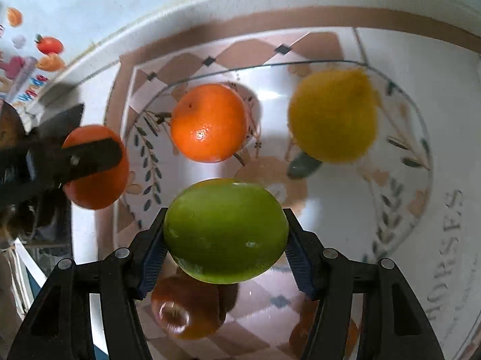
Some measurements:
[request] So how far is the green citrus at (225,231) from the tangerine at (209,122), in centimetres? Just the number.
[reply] 8.0
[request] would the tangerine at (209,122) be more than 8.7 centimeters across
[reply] no
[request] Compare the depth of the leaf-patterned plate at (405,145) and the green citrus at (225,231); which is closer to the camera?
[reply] green citrus
